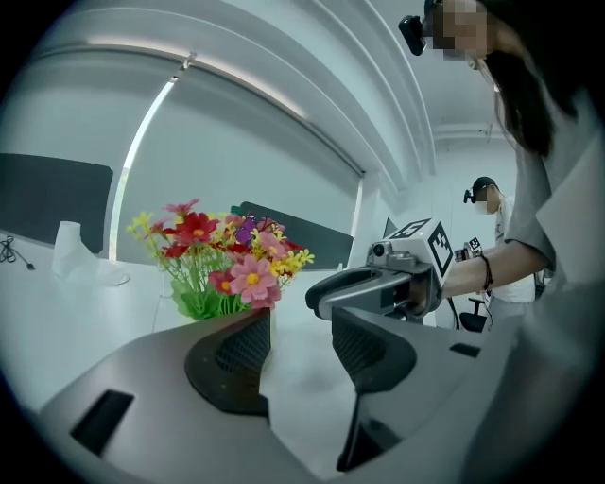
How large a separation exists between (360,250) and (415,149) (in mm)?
1153

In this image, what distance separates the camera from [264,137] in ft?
2.319

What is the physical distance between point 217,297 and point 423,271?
20.7 centimetres

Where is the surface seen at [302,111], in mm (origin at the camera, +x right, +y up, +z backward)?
(2, 880, -775)

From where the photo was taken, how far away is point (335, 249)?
2.709ft

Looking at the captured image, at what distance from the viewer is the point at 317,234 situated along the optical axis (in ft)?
2.350

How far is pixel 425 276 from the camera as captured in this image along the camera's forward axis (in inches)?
5.04

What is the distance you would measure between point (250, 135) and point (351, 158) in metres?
0.921

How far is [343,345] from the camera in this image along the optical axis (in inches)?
3.14

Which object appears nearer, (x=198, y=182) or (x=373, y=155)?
(x=198, y=182)

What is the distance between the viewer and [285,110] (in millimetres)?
730

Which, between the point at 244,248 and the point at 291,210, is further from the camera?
the point at 291,210

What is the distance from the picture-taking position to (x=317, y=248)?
2.392 ft

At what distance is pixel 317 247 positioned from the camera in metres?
0.728

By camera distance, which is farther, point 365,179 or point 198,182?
point 365,179

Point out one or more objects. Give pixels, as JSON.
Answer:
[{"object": "flowers", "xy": [223, 260]}]

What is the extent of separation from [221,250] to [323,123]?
1157 millimetres

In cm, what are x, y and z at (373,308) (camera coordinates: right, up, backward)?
(7.1, -6.9, -12.6)
